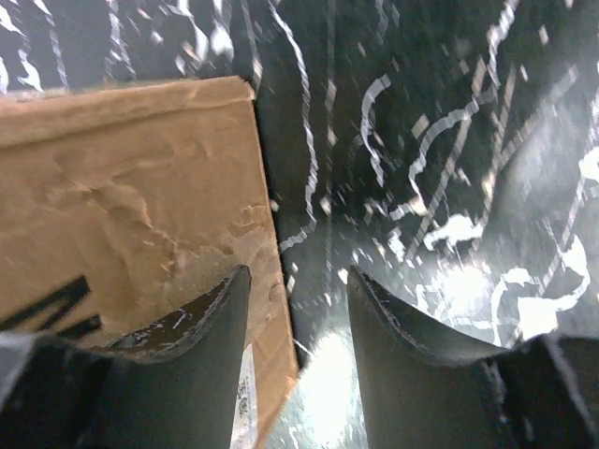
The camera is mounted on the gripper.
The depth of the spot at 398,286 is 16.7 centimetres.
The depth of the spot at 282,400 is 20.0 centimetres.
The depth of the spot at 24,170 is 8.3 centimetres.
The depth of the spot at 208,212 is 13.8 centimetres.
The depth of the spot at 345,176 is 15.6 centimetres.
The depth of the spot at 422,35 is 12.5 centimetres.
